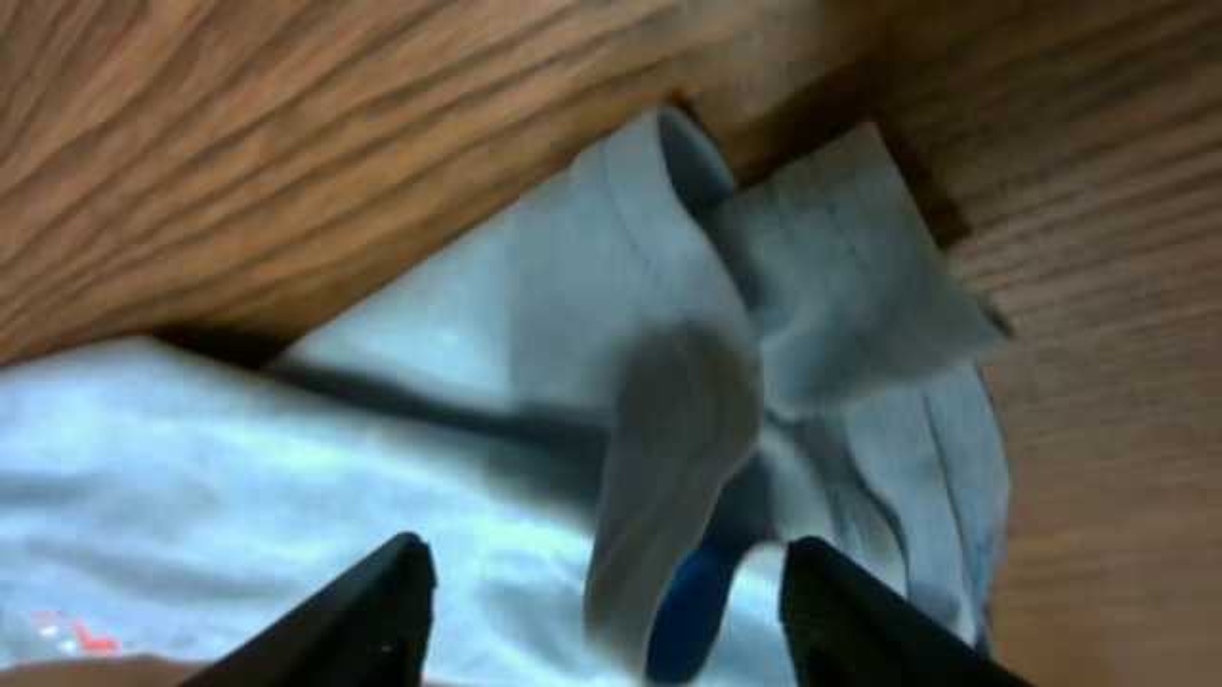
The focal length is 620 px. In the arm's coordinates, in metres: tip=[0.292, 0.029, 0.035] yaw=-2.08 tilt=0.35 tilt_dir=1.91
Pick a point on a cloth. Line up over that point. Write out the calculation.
Cloth: pixel (655, 388)
Going straight down, the gripper lands at: (638, 444)
Error right in the image ≈ 0.002 m
Error up in the image ≈ 0.010 m
Image right, in the arm's axes = (cos(yaw), sin(yaw)) = (cos(-2.08), sin(-2.08)) = (-0.487, -0.873)
Image up, in the arm's axes = (-sin(yaw), cos(yaw)) = (0.873, -0.487)
Move = error right × image right + error up × image up = 0.002 × (-0.487, -0.873) + 0.010 × (0.873, -0.487) = (0.008, -0.007) m
Goal = tip + move = (0.292, 0.029) + (0.008, -0.007) = (0.300, 0.022) m
Length of the move = √(0.008² + (-0.007)²) = 0.011 m
Lined up before moving (within 0.02 m)? 0.011 < 0.02, so yes
